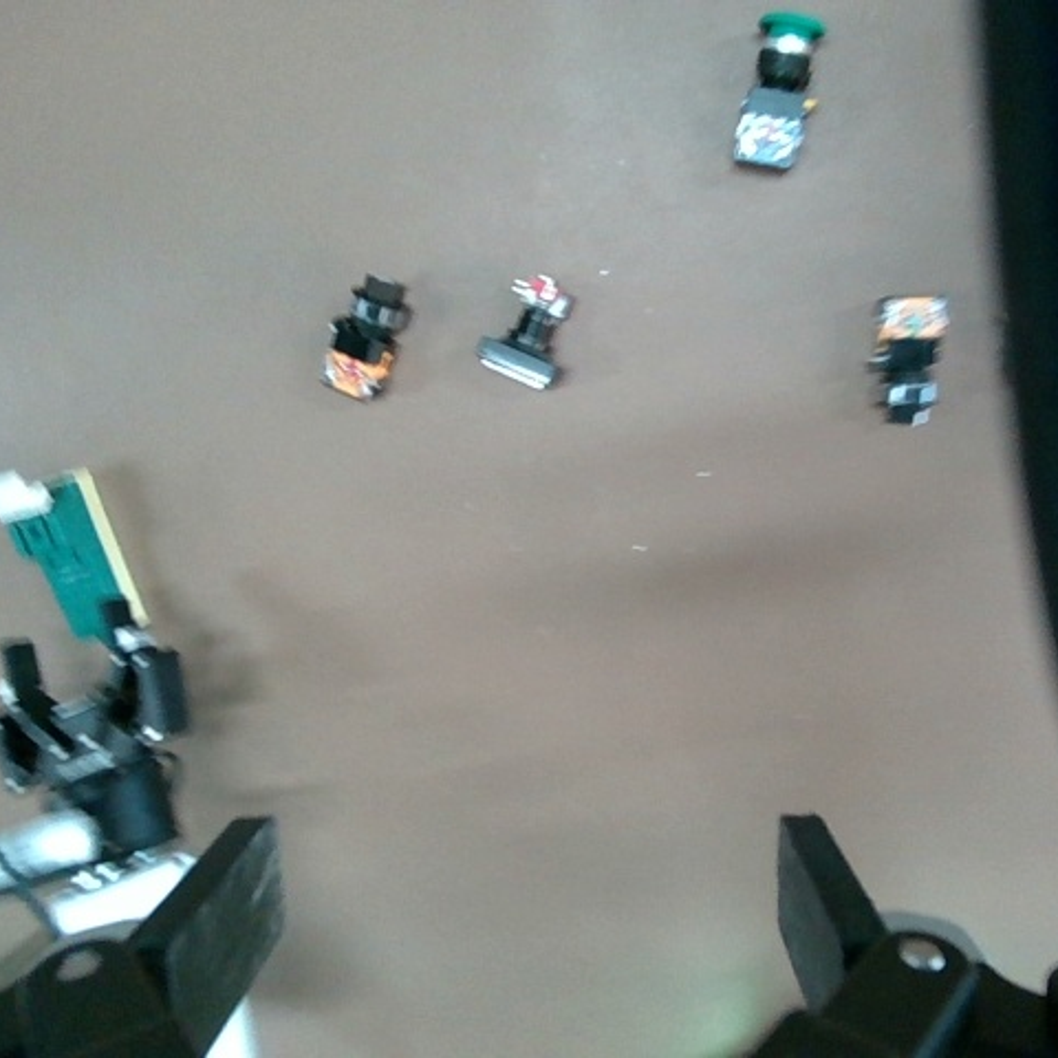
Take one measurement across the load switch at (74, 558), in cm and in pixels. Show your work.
True size ≈ 12.1 cm
Edges: (36, 482), (114, 638)
Apparent size = √((114 − 36)² + (638 − 482)²) = 174 px
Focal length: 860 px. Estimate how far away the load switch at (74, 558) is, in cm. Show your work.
Distance = focal length × true size ÷ apparent size = 860 × 12.1 ÷ 174 = 59.8 cm
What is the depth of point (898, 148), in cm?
49.9
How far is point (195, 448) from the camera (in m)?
0.610
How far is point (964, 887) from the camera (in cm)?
62.7
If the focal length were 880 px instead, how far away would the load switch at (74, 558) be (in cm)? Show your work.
Distance = focal length × true size ÷ apparent size = 880 × 12.1 ÷ 174 = 61.2 cm
